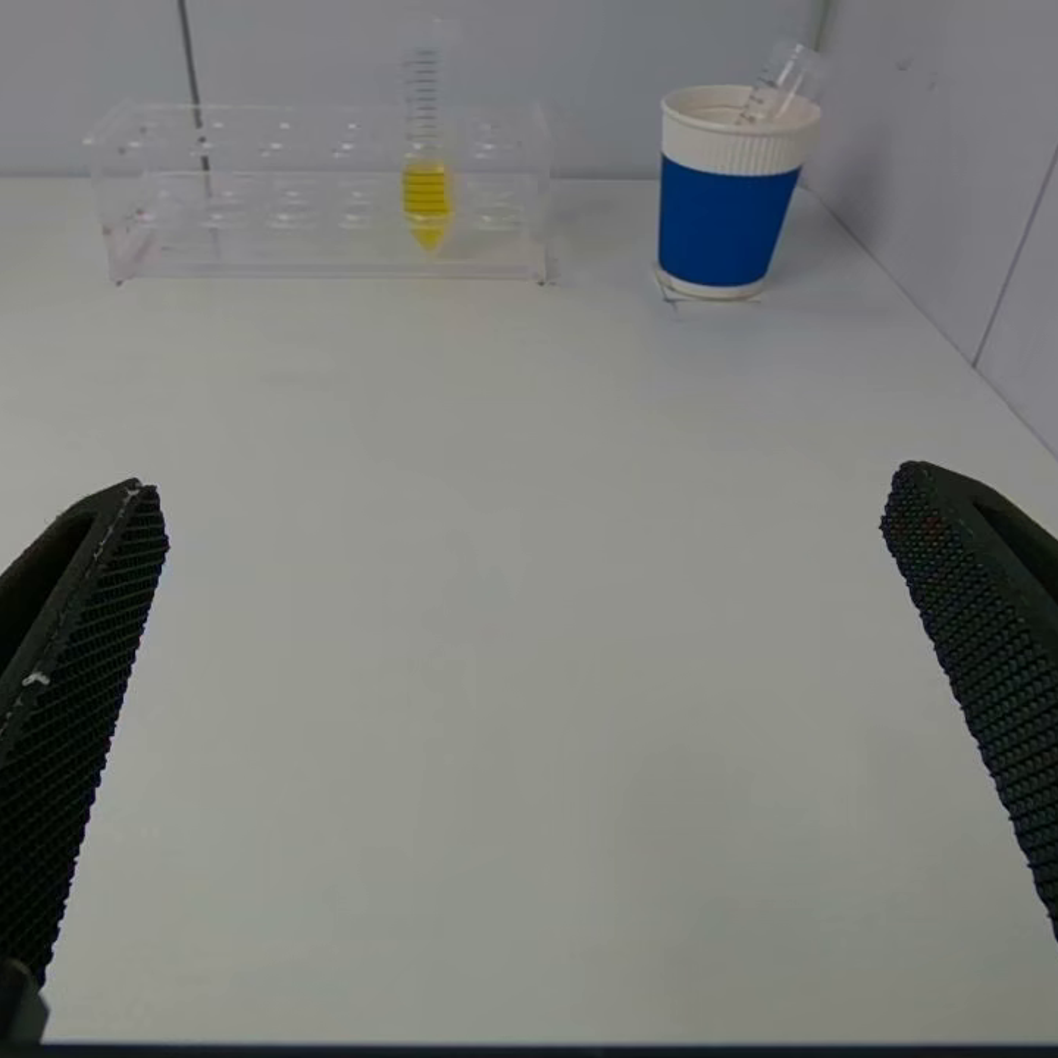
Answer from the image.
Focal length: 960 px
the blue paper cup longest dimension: 11.0 cm
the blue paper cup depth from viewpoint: 45.4 cm
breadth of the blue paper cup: 6.3 cm
